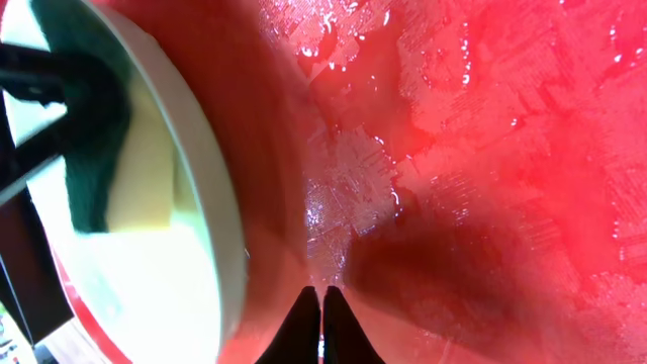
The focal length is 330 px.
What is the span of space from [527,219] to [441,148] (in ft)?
0.07

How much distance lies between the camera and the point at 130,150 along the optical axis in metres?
0.12

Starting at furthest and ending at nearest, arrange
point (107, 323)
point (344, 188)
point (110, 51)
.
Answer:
point (107, 323) → point (110, 51) → point (344, 188)

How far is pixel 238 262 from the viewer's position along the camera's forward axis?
0.12 meters

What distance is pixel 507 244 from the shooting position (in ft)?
0.23

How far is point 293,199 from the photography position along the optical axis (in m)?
0.10

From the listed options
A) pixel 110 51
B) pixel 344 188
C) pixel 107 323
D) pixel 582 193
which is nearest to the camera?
pixel 582 193

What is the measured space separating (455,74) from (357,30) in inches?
0.99

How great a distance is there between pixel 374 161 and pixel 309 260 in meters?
0.04

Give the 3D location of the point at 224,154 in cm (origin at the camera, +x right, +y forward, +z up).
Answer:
(-3.4, 11.6, 0.9)

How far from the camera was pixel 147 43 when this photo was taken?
4.30 inches

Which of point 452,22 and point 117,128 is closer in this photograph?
point 452,22

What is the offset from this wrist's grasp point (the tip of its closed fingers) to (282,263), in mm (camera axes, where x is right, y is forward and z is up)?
(-13, 22, 6)

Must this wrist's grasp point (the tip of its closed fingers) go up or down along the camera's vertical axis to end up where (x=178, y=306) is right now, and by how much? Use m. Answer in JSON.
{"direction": "down", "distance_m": 0.024}

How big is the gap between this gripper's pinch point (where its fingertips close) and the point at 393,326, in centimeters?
2.3

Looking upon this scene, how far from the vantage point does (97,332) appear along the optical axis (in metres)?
0.25

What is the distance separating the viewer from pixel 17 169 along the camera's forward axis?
96mm

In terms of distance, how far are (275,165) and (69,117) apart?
7.1 centimetres

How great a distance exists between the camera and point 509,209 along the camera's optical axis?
69 millimetres

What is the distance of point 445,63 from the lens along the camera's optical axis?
6.8 cm

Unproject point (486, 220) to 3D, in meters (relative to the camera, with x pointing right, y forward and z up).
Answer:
(0.037, 0.072, -0.009)

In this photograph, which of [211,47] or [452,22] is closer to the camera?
[452,22]

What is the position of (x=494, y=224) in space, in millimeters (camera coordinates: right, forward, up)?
(38, 71, -10)

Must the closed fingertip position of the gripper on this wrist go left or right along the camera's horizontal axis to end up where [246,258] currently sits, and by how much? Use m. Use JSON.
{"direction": "left", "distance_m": 0.028}

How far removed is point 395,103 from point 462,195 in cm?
2.6

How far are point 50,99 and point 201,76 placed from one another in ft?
0.19

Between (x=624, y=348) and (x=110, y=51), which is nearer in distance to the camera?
(x=624, y=348)
